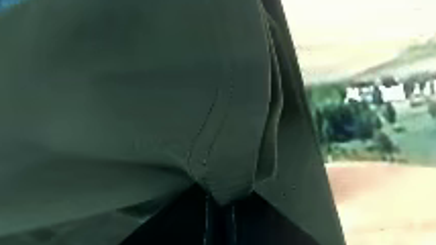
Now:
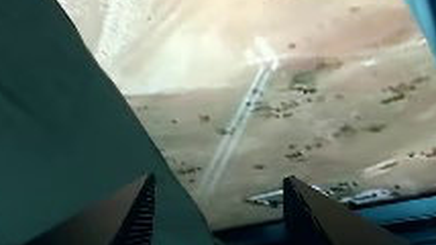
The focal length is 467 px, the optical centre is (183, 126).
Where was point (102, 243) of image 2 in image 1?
on the gripper
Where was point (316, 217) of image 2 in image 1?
on the gripper
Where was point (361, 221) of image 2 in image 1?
on the gripper
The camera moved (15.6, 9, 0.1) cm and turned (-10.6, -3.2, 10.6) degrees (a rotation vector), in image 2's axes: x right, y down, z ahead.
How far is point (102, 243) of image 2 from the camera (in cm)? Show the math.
Match in image 1: it moves with the camera, so can't triangulate
Estimated depth ≈ 12.5 cm
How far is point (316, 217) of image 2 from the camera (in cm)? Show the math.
Match in image 1: it moves with the camera, so can't triangulate
Estimated depth ≈ 13.6 cm
